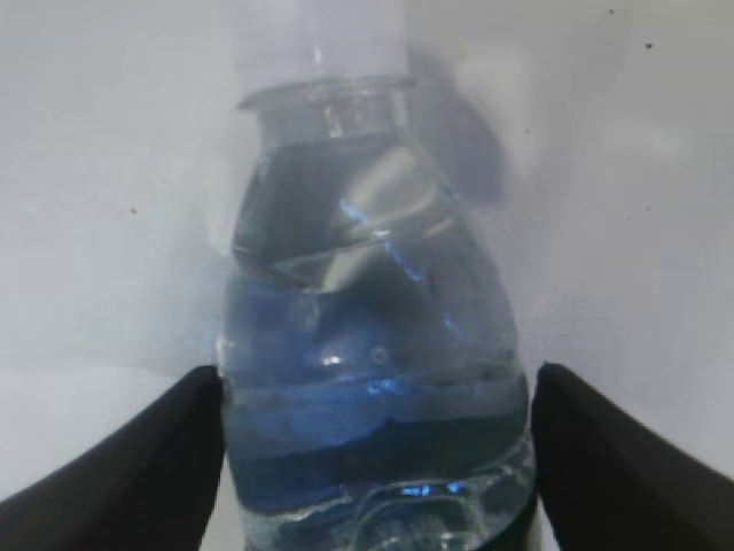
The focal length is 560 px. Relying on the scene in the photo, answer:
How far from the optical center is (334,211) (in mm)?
130

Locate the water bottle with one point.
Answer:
(373, 379)

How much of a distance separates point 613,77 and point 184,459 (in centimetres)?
12.7

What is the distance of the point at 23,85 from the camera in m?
0.118

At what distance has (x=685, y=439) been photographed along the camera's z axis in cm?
16.2

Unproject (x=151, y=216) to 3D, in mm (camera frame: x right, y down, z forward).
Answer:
(-48, -9, 127)

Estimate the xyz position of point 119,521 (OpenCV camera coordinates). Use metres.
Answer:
(-0.032, 0.034, 0.074)

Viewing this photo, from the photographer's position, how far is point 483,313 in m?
0.141

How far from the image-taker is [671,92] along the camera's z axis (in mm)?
142

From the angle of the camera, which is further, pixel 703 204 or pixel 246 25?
pixel 703 204

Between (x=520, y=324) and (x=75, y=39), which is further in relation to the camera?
(x=520, y=324)

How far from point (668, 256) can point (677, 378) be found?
35 mm

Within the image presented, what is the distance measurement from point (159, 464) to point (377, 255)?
6.4cm

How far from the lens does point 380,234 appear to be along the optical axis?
0.132 meters

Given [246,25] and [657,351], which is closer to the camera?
[246,25]

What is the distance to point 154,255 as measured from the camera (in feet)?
0.423

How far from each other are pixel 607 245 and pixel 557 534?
0.073 metres

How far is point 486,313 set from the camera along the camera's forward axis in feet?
0.465
